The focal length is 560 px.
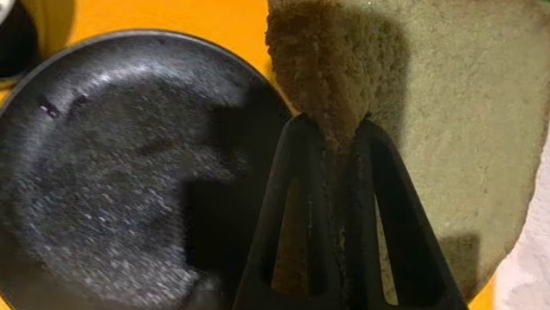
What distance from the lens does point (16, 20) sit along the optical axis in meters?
0.286

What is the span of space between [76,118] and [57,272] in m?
0.090

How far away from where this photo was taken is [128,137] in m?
0.338

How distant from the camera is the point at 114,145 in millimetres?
336

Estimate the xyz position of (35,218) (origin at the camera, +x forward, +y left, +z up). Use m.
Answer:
(0.325, 0.139, -0.037)

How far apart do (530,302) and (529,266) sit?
23 mm

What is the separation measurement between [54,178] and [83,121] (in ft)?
0.124

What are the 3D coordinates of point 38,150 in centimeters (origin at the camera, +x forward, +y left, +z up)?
(33.0, 13.9, 0.3)

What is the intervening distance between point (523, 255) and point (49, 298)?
0.965ft

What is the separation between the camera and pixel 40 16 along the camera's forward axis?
1.069ft

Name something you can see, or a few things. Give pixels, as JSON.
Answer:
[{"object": "bread", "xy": [440, 73]}]

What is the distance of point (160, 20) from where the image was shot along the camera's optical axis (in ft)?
1.192

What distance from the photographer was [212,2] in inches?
14.52

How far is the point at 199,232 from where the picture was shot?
0.335 m

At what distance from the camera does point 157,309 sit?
1.065 feet
